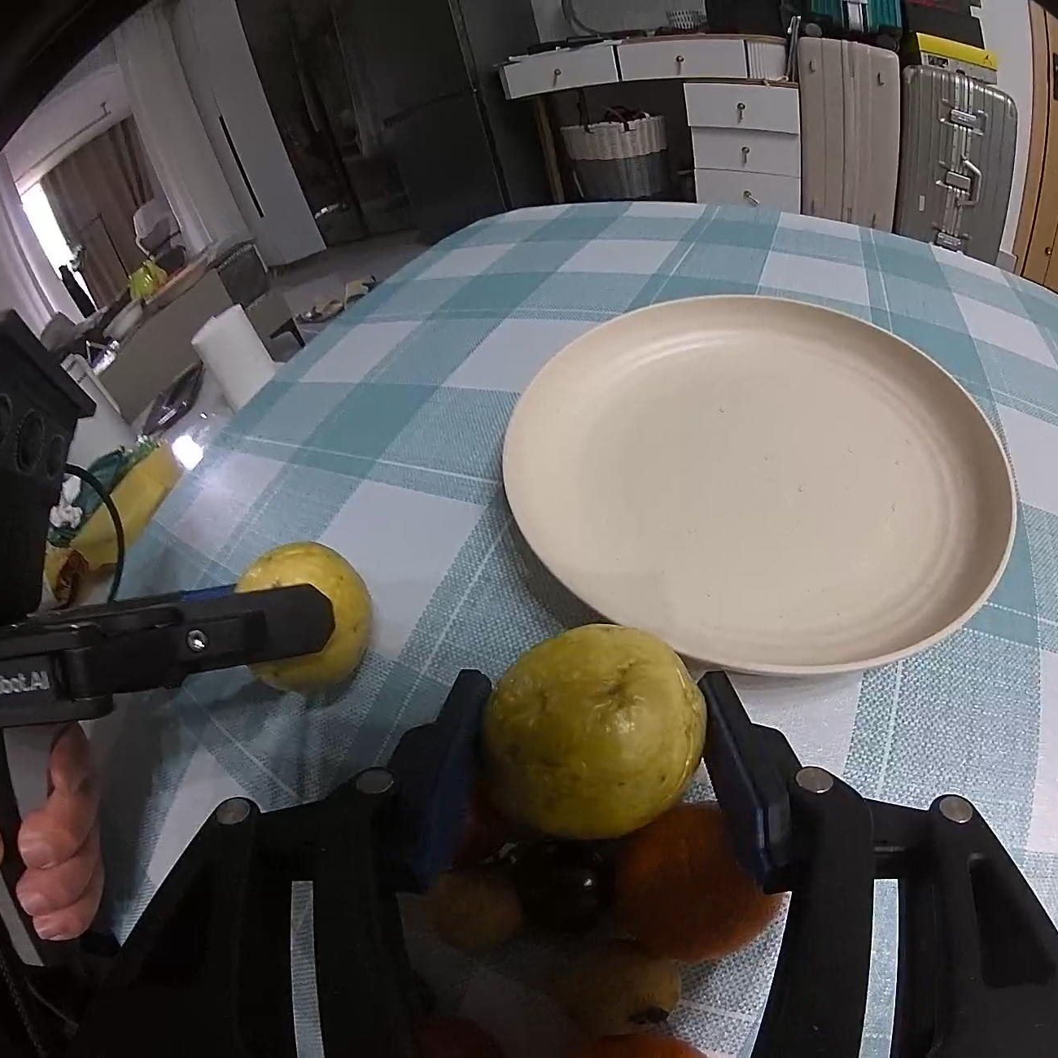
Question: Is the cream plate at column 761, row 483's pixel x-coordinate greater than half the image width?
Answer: Yes.

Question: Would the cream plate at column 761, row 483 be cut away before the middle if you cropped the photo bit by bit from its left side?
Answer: No.

